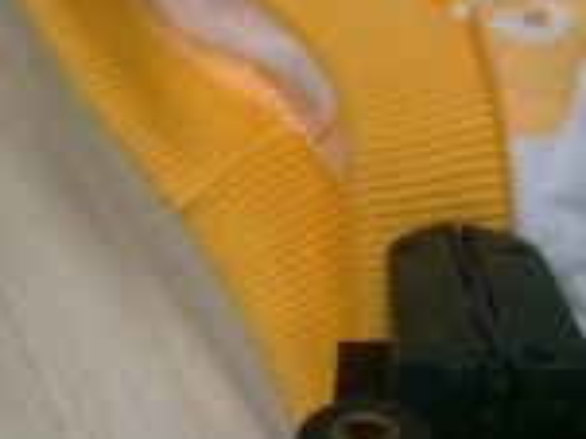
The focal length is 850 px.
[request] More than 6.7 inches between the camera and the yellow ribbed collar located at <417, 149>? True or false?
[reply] false
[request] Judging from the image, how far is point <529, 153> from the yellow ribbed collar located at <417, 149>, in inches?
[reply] about 0.5 inches
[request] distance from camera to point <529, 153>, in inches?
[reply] about 3.7 inches
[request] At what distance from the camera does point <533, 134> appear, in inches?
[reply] about 3.7 inches
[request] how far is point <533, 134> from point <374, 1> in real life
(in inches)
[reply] about 1.2 inches
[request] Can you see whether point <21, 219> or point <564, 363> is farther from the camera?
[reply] point <21, 219>
